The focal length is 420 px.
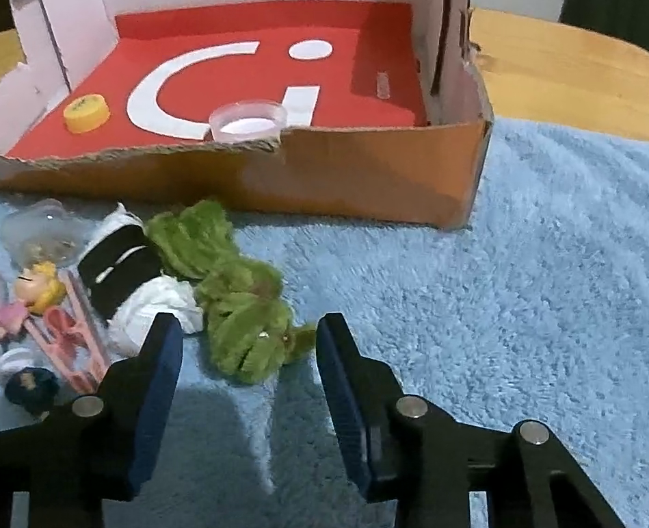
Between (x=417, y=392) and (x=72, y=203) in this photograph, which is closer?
(x=417, y=392)

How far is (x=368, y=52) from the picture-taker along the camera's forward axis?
274 mm

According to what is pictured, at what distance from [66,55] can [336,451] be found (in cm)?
32.2

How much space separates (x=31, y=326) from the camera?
0.446 feet

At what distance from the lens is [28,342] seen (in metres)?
0.141

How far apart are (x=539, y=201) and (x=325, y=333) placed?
14.2 centimetres

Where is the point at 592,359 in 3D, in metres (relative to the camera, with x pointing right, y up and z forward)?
(0.108, -0.040, 0.140)

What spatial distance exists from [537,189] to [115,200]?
8.38 inches

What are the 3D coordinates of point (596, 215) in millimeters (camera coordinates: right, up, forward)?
(142, 20, 184)

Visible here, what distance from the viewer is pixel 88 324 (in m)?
0.138

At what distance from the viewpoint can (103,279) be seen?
0.142 metres

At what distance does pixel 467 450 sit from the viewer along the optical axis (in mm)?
71

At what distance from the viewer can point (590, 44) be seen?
342mm

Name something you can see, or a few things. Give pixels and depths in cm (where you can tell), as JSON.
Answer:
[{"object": "open cardboard box", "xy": [318, 178], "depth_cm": 15.1}, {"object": "clear lid", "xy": [247, 119]}, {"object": "blue towel", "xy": [557, 329], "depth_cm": 14.9}, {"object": "blonde doll", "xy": [38, 292], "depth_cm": 14.3}, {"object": "pink clothespin", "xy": [75, 342], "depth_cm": 13.7}, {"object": "clear capsule", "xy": [42, 230]}]

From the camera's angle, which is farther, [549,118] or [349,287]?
[549,118]

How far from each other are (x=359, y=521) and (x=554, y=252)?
0.445 ft

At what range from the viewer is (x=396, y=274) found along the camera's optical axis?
16.6 cm

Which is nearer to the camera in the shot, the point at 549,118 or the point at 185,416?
the point at 185,416
